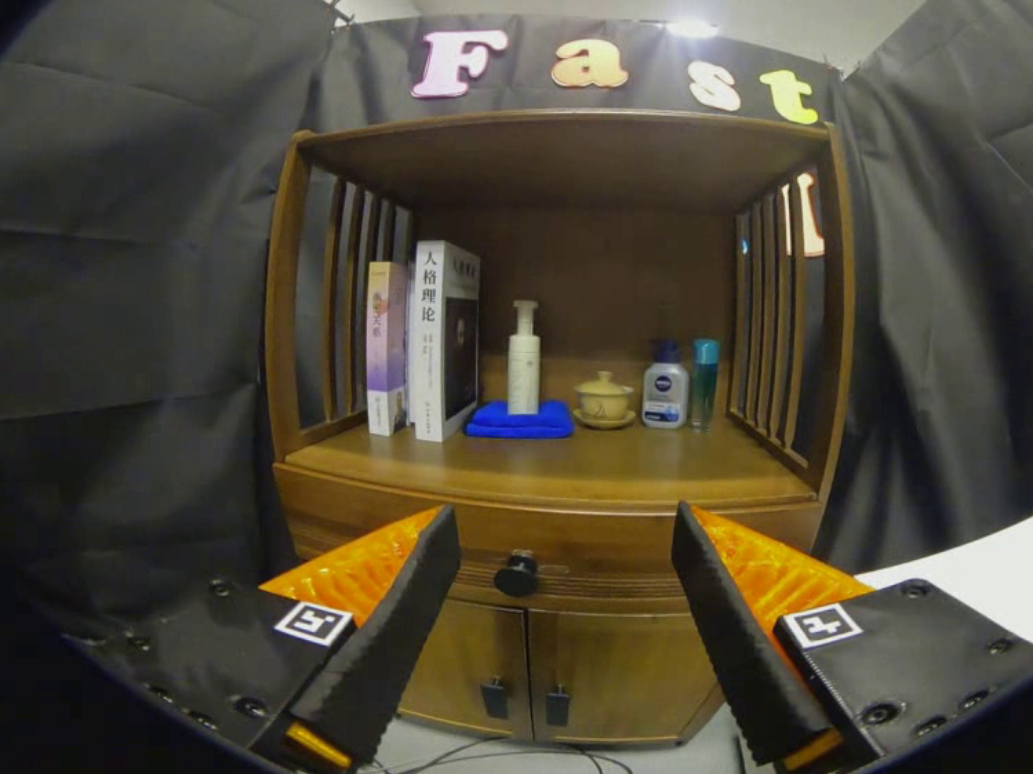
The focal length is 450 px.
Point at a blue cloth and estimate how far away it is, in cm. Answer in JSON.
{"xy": [490, 424], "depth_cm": 54.5}
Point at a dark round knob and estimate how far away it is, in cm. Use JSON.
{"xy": [515, 580], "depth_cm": 32.7}
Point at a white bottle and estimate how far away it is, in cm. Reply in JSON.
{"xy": [520, 345], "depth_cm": 60.5}
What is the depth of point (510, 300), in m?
0.709
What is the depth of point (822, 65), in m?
1.332
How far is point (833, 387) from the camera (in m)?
0.352
